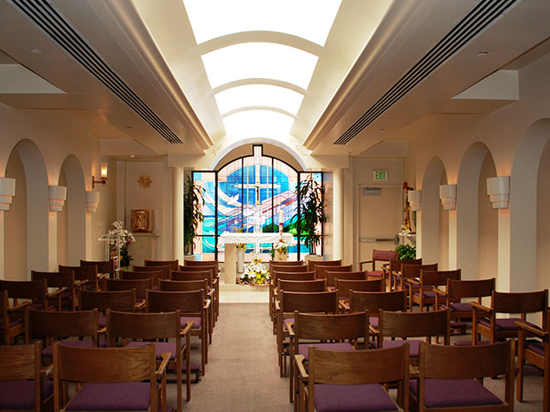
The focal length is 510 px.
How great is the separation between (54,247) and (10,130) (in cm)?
210

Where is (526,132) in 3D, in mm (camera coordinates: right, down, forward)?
(2800, -823, 5614)

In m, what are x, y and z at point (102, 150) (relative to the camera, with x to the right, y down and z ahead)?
(-3.52, -1.14, 10.42)

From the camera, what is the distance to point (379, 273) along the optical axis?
28.9 feet

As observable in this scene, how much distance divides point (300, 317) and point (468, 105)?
3834 mm

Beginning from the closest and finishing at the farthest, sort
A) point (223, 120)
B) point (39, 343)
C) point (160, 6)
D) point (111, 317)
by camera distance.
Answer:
point (39, 343) → point (111, 317) → point (160, 6) → point (223, 120)

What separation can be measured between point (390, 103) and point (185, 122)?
3091mm

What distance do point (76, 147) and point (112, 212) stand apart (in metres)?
3.07

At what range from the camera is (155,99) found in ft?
19.8

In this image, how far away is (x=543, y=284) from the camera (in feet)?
21.2

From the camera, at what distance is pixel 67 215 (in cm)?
923

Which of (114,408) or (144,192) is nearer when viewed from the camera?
(114,408)

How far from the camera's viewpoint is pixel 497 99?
18.8 feet

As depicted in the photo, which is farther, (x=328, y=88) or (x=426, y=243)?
(x=426, y=243)

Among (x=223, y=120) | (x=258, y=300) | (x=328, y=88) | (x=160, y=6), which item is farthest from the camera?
(x=223, y=120)

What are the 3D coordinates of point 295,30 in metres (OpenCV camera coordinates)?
(0.24, -2.03, 5.88)

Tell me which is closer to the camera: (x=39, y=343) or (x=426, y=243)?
(x=39, y=343)

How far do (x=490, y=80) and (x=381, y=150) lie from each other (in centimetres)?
532

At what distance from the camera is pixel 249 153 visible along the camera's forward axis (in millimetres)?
14437

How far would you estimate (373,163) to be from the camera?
11.8m

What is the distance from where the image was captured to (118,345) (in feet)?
16.6

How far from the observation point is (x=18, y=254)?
25.9 ft

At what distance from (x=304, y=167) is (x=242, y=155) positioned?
11.5 ft
